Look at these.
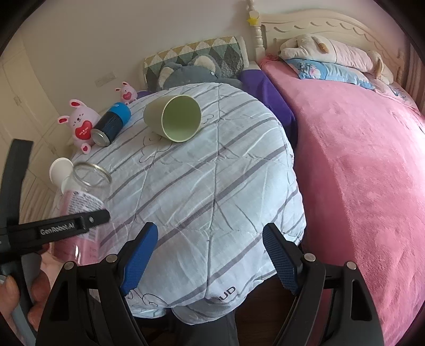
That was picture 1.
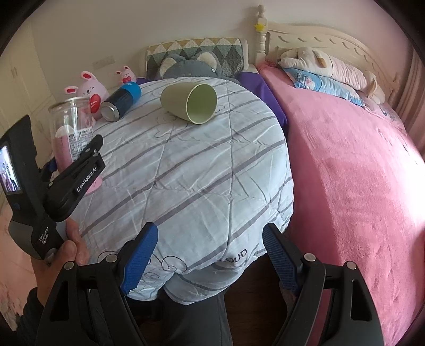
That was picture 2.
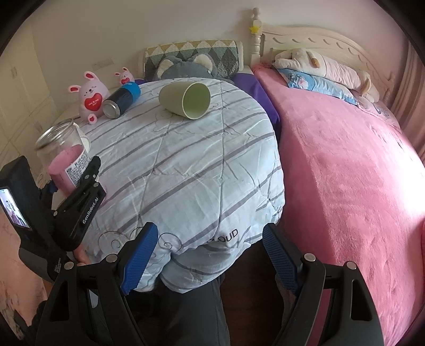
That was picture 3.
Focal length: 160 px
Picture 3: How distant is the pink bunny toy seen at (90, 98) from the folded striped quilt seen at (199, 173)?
About 400 mm, straight-line.
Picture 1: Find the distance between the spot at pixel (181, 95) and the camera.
About 226 mm.
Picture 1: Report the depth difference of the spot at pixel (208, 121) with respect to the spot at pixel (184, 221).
It's 107 mm deeper.
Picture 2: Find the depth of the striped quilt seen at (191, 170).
It's 228 mm away.
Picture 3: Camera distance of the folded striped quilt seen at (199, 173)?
Roughly 234 mm.
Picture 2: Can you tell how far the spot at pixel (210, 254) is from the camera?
I'd say 175 mm.
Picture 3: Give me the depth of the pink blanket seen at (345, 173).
408 mm.
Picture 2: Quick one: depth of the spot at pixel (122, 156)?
Roughly 261 mm from the viewpoint.
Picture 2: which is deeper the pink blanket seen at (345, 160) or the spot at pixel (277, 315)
That would be the spot at pixel (277, 315).
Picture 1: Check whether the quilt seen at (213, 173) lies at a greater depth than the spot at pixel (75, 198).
yes
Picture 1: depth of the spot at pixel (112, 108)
The spot at pixel (112, 108) sits about 336 mm away.
